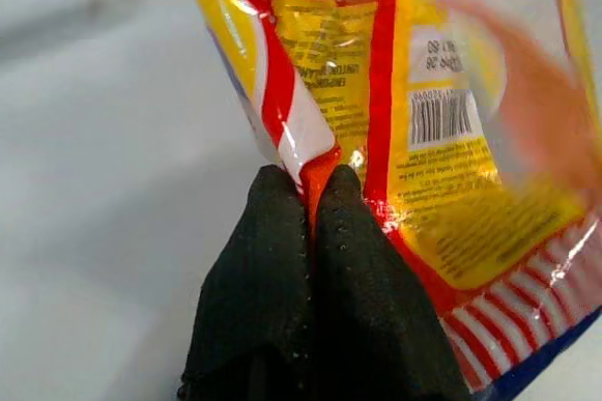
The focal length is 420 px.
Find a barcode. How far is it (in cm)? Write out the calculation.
Pixel: (439, 111)
Endpoints: (436, 90), (441, 140)
Size in pixels = √((441 - 436)² + (140 - 90)²) = 50 px
Physical size ≈ 1.5 cm
Distance from the camera = focal length · physical size / size in pixels = 420 · 1.5 / 50 = 12.6 cm
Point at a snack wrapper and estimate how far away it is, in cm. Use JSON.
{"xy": [413, 54], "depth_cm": 12.5}
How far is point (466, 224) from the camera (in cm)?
11.8
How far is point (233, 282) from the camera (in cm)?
6.1
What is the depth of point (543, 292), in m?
0.103
